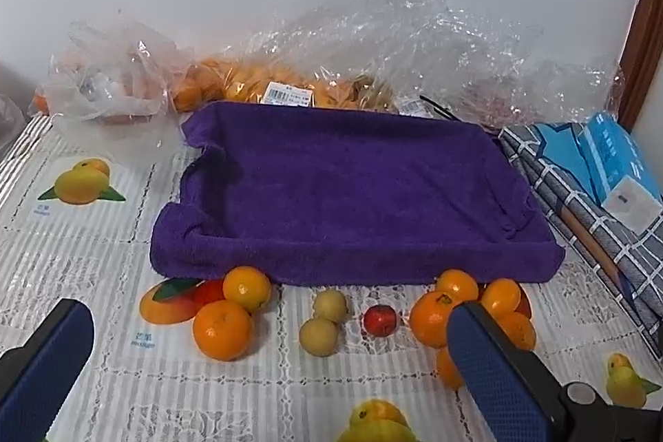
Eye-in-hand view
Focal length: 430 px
> If the gripper picked up the purple towel at (314, 197), would it bring it closer to the camera or farther from the camera to place it at the orange at (222, 324)?
closer
> Is the measured width of the orange at (222, 324) above 1.8 centimetres? Answer yes or no.
yes
> To place the purple towel at (314, 197) at the orange at (222, 324), would a person move it down or up in the picture?
down
